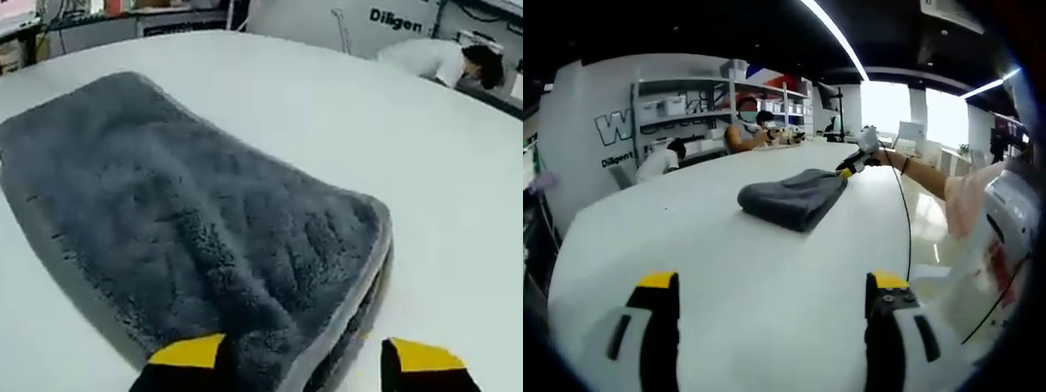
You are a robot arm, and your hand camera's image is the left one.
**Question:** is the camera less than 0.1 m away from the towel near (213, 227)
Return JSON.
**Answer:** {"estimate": false}

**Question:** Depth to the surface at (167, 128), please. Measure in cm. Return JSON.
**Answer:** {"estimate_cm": 25.2}

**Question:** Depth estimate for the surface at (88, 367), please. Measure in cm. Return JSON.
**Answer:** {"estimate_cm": 12.5}

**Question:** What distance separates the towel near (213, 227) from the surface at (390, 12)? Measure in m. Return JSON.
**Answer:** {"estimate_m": 2.674}

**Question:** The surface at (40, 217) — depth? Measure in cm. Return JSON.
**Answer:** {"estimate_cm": 17.3}

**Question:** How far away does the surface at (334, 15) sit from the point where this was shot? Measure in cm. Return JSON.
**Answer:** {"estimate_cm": 232.3}

